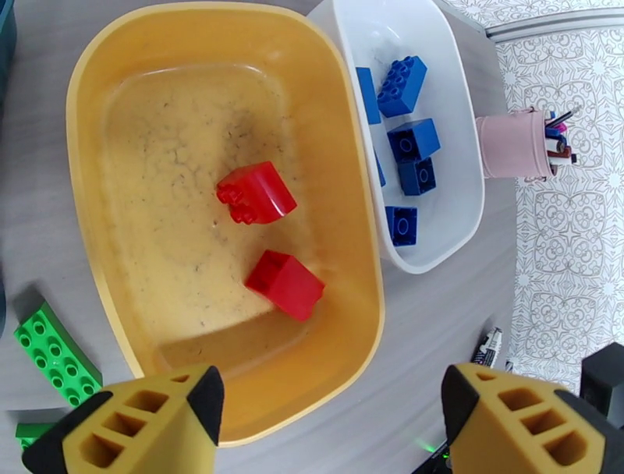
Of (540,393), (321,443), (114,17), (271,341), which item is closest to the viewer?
(540,393)

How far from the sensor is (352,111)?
7.50 inches

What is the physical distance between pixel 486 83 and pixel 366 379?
484 mm

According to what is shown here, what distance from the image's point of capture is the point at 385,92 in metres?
0.284

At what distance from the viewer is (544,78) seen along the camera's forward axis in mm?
476

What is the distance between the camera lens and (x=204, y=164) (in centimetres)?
19.8

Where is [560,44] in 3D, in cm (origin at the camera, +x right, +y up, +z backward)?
(47.1, 36.9, -41.9)

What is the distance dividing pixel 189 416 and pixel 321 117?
0.191 metres

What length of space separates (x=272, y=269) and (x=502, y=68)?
642 mm

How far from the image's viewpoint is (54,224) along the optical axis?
14.2cm

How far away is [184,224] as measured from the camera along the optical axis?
0.193 meters

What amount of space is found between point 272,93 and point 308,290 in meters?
0.141

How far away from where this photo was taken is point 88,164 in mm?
126

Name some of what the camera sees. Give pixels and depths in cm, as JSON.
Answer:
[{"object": "shallow yellow plastic tub", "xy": [85, 195], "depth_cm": 10.9}, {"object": "white plastic tub", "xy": [460, 195], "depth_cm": 31.6}]

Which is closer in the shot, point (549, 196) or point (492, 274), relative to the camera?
point (492, 274)

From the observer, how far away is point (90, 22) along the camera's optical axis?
136 millimetres

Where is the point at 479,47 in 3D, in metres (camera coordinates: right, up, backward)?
(0.274, 0.319, -0.452)

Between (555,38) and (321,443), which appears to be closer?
(321,443)
